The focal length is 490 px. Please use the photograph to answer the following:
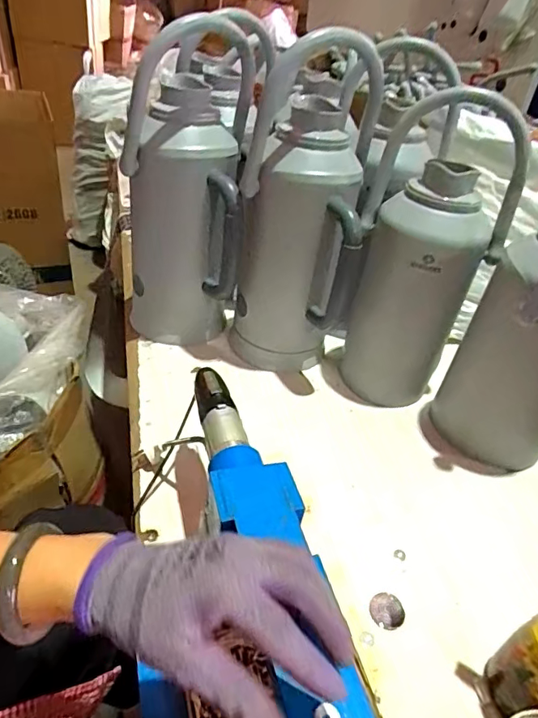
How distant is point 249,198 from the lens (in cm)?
67.4

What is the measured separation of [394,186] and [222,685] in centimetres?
62.9

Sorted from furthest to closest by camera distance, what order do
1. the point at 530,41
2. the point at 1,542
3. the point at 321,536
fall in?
the point at 530,41
the point at 321,536
the point at 1,542

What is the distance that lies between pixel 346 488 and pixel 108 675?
1.101ft

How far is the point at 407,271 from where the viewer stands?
0.639 meters

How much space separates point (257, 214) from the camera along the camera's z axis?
68.8 centimetres

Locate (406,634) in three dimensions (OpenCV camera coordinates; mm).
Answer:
(139, 279, 497)

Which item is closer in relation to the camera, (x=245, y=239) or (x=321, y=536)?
(x=321, y=536)

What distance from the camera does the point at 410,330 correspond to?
71.8 centimetres

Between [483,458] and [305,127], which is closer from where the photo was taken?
[305,127]

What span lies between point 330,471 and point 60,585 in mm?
400

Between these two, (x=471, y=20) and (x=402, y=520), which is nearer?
(x=402, y=520)

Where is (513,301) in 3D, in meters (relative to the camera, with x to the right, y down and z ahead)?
(0.296, -0.069, 0.595)

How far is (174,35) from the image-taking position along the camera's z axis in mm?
565

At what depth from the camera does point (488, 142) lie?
2.780ft

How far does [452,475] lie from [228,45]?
0.744 meters

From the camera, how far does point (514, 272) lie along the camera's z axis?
58.9 centimetres

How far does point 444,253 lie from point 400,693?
1.602ft

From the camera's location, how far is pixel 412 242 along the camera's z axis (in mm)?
633

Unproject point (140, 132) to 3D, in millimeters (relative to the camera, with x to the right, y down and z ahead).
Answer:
(-170, -300, 651)

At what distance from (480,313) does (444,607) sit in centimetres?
36.5

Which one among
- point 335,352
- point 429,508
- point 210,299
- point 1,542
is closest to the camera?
point 1,542

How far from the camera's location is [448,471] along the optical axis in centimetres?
68.5
